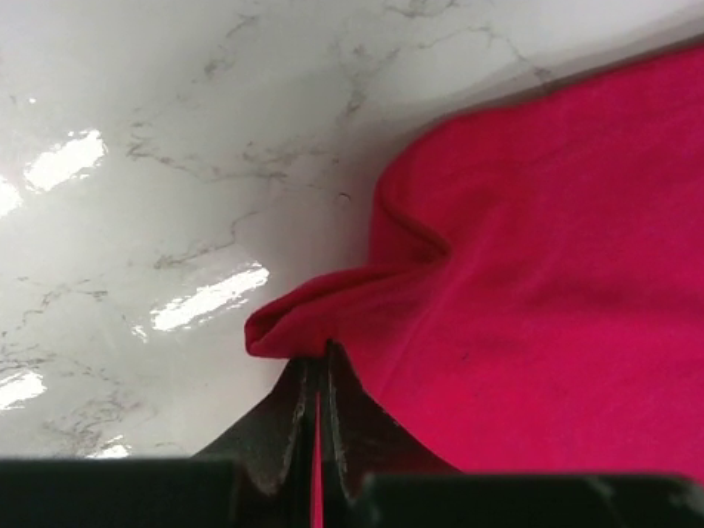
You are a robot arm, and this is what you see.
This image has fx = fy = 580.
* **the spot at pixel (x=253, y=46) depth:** 0.119 meters
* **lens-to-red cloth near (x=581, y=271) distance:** 0.186 meters
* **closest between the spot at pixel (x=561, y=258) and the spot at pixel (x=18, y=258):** the spot at pixel (x=18, y=258)
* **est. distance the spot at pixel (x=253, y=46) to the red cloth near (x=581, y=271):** 0.123 meters
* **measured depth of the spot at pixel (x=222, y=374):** 0.176 meters
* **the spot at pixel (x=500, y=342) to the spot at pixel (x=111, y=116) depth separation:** 0.079 meters
